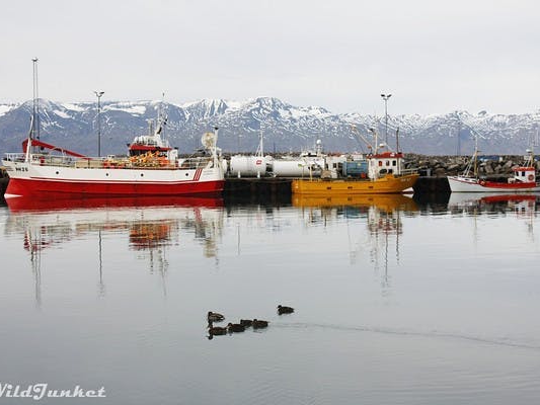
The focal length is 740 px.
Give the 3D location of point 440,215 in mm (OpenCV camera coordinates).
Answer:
(13182, 981, 57508)

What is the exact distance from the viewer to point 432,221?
51436 millimetres

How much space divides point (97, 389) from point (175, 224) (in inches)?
1359

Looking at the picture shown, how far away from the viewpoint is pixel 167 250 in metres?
35.7

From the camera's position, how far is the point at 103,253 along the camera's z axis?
34685mm

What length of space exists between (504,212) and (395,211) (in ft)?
28.4

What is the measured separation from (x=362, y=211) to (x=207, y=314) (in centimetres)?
4194

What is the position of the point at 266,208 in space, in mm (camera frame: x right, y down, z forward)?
(-283, 519, 69320)

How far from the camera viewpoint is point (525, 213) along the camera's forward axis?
5830 cm

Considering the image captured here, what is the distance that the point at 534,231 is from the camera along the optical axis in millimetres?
43604

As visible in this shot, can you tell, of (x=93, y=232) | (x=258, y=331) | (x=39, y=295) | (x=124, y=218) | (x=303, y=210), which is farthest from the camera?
(x=303, y=210)

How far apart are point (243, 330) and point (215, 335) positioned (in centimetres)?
84

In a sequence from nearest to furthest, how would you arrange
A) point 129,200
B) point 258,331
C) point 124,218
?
point 258,331
point 124,218
point 129,200

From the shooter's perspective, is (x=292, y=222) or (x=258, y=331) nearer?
(x=258, y=331)

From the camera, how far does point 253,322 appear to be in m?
19.9

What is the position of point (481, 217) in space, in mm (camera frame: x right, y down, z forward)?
(15563, 1080, 54542)

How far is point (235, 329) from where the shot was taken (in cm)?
1939

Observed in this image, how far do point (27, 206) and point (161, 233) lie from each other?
32.2 m

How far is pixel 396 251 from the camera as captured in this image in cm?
3484

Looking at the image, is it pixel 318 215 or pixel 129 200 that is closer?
pixel 318 215

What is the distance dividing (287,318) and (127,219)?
114 feet

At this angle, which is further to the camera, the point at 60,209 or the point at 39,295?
the point at 60,209

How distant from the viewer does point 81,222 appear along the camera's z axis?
51090 mm
